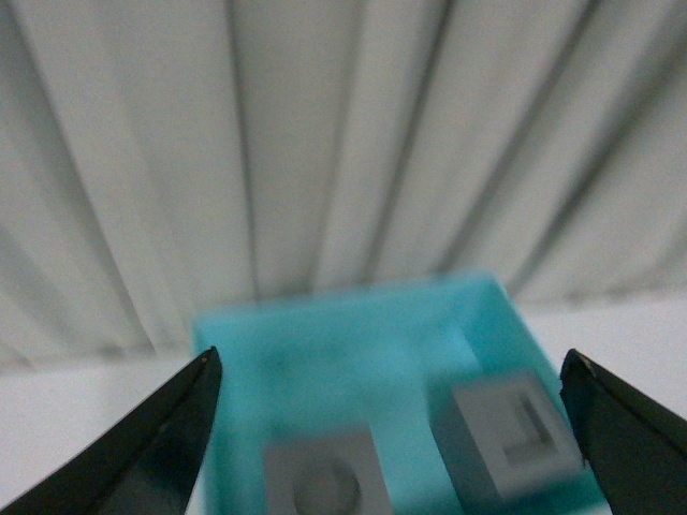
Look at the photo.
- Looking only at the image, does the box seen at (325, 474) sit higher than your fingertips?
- No.
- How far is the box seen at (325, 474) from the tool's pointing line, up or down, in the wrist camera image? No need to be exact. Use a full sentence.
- Seen from the wrist camera, the box seen at (325, 474) sits off the gripper axis vertically, at 24 centimetres down.
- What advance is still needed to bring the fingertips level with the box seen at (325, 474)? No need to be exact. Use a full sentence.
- For the fingertips to be even with the box seen at (325, 474), the arm must advance 13 centimetres.
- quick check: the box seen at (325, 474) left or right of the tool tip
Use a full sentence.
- To bring the tool in line with the box seen at (325, 474), nudge it left.
